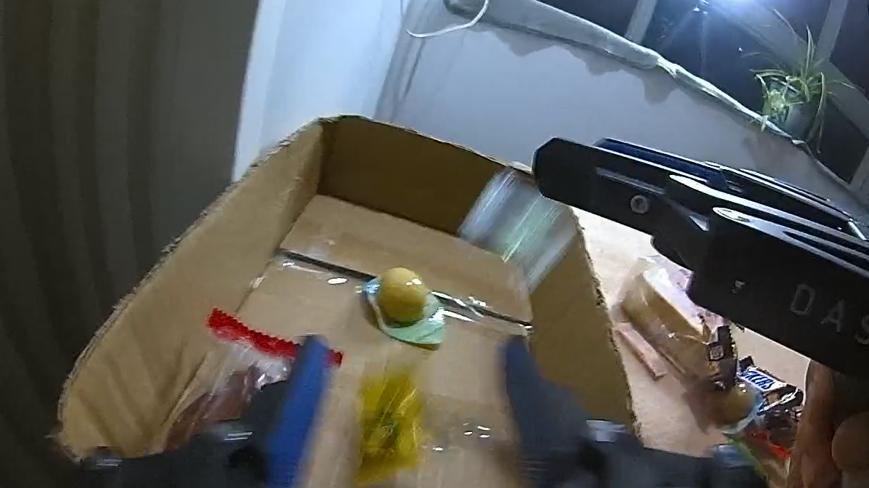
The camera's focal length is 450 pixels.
Query: In this gripper camera view, is the yellow candy at (404, 297) too wide to fit between fingers that open to 2 inches?
Result: no
Query: Considering only the image's vertical axis, to reach the yellow candy at (404, 297), which way does the cardboard box at (359, 195) need to move?
Result: down
